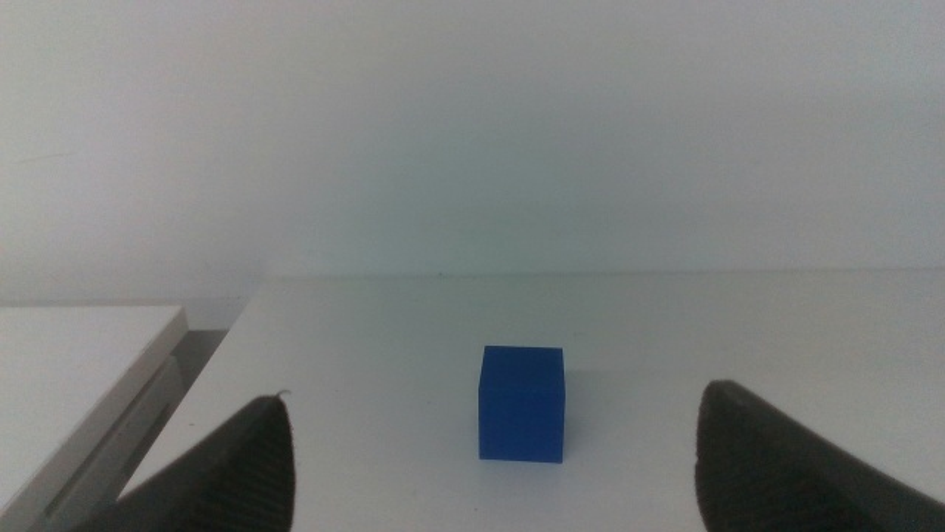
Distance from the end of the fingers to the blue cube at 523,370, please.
28.5 cm

